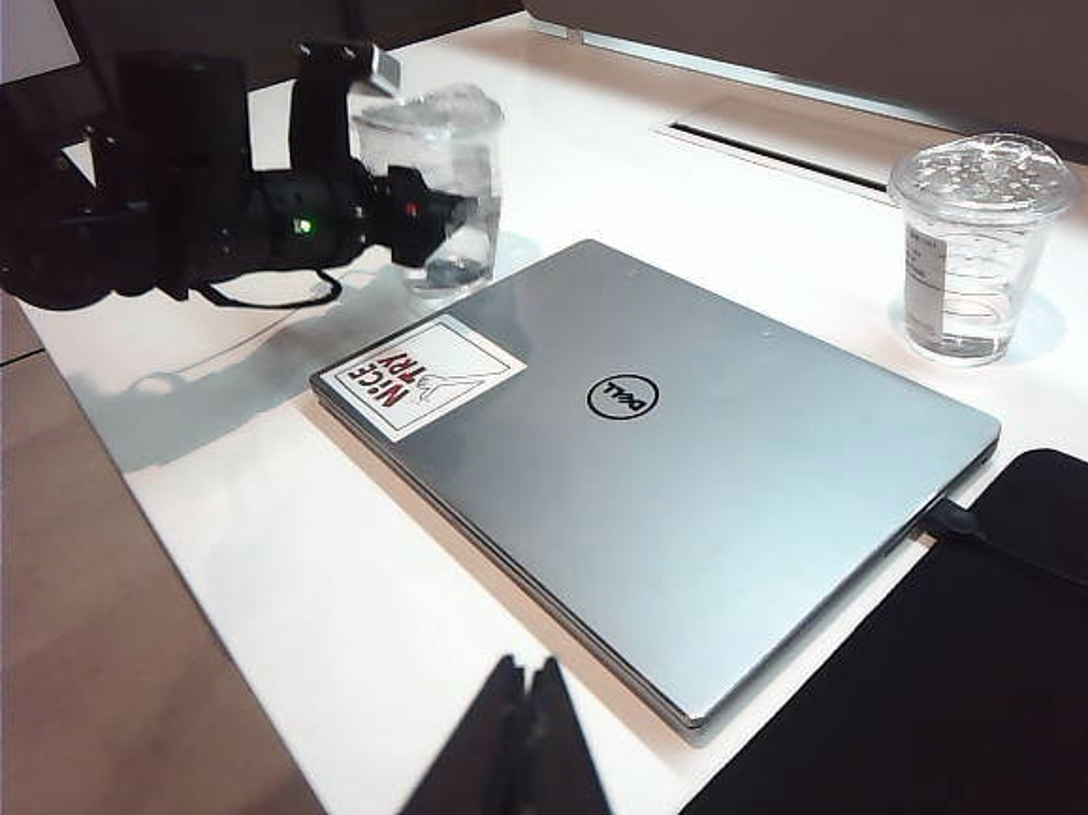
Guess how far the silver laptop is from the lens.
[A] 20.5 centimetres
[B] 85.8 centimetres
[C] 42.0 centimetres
[C]
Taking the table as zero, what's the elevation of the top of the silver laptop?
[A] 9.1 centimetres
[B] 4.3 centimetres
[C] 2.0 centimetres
[C]
